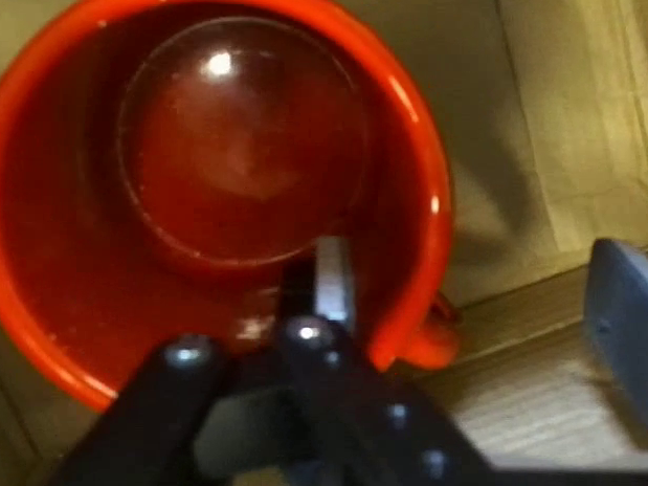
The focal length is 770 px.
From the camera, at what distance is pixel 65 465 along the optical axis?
0.10 meters

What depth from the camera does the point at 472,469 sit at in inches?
3.49

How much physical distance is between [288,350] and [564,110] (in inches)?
5.92

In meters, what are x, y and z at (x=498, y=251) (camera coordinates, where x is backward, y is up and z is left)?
(-0.247, -0.003, -0.056)

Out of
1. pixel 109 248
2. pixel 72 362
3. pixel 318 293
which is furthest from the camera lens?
pixel 109 248

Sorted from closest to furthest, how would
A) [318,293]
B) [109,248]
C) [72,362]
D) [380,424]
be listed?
[380,424], [318,293], [72,362], [109,248]

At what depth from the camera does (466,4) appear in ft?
0.74

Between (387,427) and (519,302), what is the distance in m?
0.15

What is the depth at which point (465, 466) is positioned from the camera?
89 millimetres

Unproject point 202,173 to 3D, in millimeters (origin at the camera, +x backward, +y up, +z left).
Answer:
(-232, 21, 37)

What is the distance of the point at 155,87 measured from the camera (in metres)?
0.22

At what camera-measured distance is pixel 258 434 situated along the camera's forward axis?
0.12 meters

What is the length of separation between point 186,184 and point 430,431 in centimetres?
15.4

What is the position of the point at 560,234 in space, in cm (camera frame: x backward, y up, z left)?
(-24.6, 0.3, -7.6)

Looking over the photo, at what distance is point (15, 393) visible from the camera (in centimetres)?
25.6

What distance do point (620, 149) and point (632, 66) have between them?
0.03 meters

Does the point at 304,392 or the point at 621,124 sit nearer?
the point at 304,392

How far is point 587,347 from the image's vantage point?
0.20 meters

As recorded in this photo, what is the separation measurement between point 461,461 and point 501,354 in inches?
5.06

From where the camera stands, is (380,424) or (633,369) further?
(633,369)

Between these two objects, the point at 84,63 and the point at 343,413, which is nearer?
the point at 343,413

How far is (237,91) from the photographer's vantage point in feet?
0.73

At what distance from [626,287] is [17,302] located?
123 millimetres
